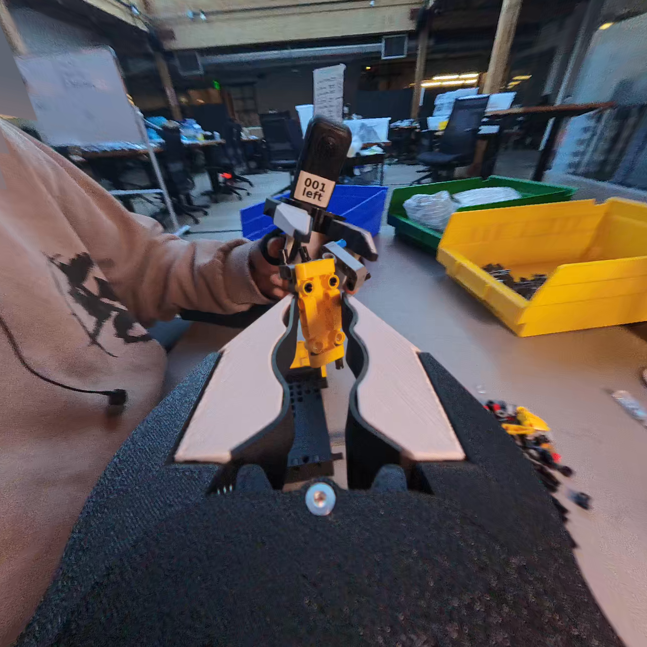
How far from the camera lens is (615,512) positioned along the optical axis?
0.185 m

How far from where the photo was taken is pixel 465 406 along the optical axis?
0.075m

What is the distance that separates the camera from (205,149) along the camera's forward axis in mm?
4123

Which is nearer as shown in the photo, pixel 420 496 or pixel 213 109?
pixel 420 496

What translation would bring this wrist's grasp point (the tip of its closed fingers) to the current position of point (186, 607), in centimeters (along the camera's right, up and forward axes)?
(-2.0, -5.6, -11.3)

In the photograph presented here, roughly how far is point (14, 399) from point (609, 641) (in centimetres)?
27.2

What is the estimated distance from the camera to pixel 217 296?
360mm

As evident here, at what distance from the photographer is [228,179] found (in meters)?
4.844

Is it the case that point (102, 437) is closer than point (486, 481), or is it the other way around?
point (486, 481)

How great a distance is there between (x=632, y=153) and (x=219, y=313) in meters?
5.991

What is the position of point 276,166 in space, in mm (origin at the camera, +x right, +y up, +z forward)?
(-655, 2198, 3812)

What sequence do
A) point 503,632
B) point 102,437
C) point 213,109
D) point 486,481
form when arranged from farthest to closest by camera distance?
point 213,109
point 102,437
point 486,481
point 503,632

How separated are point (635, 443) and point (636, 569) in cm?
10.3

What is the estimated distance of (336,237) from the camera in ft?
0.811

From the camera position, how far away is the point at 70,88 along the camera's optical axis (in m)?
2.203

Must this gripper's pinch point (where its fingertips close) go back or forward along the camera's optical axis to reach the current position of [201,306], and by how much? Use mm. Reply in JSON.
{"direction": "forward", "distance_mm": 223}

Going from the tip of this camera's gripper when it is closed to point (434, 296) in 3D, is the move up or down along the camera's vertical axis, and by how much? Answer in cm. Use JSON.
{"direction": "up", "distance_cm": 2.8}

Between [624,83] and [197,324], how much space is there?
6.205m

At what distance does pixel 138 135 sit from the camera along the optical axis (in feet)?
7.851

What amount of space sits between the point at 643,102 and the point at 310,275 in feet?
19.504

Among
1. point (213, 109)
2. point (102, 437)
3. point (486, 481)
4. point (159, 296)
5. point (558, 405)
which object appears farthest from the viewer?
point (213, 109)

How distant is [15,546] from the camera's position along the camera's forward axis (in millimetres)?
150

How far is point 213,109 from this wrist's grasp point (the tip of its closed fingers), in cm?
585.7

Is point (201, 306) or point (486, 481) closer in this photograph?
point (486, 481)

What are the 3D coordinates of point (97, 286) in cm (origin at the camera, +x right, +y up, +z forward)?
(-22.5, 3.6, 27.0)

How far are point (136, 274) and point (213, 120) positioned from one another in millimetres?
5406

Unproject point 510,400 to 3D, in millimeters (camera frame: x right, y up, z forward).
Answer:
(181, -74, 263)
